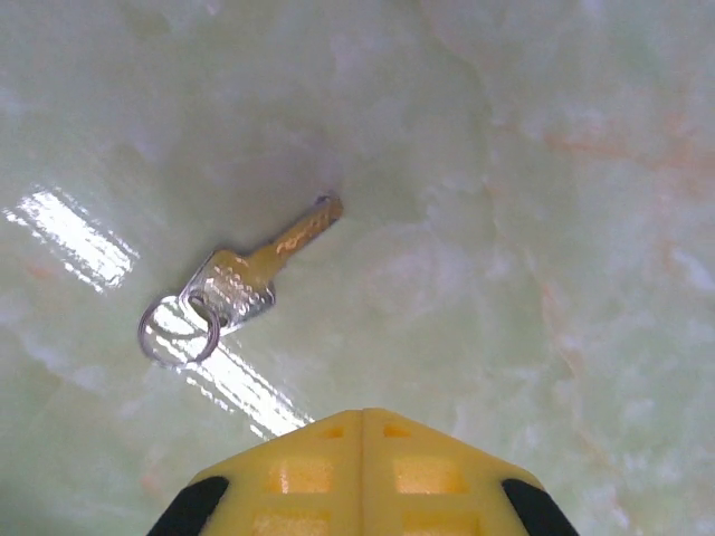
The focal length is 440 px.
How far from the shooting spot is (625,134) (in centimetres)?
14.1

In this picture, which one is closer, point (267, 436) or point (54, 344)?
point (54, 344)

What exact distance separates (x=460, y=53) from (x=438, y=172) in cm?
3.3

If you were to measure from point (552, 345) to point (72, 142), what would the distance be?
16.4 cm

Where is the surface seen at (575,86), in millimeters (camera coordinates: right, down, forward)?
(66, -55, 131)

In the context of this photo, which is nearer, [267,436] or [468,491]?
[468,491]

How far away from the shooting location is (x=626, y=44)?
0.429 ft

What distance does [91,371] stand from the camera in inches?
4.90

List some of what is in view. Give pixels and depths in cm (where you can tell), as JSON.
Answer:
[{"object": "steel ring", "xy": [177, 332]}, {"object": "loose brass key", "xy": [263, 268], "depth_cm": 12.6}]

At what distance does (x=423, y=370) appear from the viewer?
15.2 centimetres

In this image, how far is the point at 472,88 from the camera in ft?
0.41

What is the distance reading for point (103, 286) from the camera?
0.12 meters

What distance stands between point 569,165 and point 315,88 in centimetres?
8.4

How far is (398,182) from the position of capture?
0.13 metres

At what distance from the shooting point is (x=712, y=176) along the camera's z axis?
0.15 metres

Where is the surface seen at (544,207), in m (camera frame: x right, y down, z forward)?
(0.061, -0.020, 0.142)

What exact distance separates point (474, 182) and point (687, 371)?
13.7cm

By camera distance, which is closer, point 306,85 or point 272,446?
point 272,446
